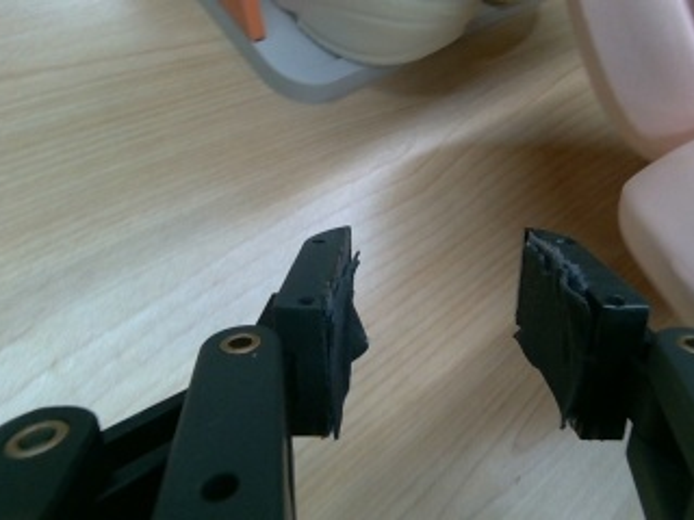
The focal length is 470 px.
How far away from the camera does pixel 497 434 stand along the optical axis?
7.02 inches

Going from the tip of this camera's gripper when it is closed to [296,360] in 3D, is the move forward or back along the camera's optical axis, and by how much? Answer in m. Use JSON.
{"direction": "back", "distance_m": 0.032}

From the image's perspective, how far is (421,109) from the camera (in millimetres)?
228

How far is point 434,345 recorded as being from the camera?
7.28 inches

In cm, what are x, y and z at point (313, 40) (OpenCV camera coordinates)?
(-1.5, -9.9, 21.3)

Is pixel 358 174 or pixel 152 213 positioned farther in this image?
pixel 358 174

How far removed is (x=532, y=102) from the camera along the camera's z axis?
0.252 m

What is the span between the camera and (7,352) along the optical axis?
14.9 cm

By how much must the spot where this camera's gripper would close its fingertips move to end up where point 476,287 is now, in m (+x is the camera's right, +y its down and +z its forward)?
(0.036, 0.010, 0.089)

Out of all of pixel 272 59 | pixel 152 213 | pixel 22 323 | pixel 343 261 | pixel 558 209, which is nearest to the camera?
pixel 343 261

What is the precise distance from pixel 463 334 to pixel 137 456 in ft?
0.468

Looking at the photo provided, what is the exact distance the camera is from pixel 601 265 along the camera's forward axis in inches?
3.25

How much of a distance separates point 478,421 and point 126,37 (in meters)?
0.208

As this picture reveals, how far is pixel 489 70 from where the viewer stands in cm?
25.2

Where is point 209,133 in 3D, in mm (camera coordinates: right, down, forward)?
(-54, -51, 193)

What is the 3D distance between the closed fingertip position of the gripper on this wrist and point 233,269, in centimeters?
8.9

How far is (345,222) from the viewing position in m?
0.195

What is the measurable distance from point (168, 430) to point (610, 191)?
0.250m

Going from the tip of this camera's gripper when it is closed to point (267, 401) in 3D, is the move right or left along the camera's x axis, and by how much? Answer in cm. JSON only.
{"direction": "left", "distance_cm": 3.0}

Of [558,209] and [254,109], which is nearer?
[254,109]

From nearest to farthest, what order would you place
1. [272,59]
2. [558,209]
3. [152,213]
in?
[152,213]
[272,59]
[558,209]

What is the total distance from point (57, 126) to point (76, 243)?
0.046m

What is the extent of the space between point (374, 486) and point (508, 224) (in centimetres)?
12.9

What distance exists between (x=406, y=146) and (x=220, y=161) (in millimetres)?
83

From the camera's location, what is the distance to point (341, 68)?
20.9cm

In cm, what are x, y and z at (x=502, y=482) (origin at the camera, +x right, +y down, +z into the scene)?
(5.9, 8.4, 17.2)

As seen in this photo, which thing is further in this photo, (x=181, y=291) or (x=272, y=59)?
(x=272, y=59)
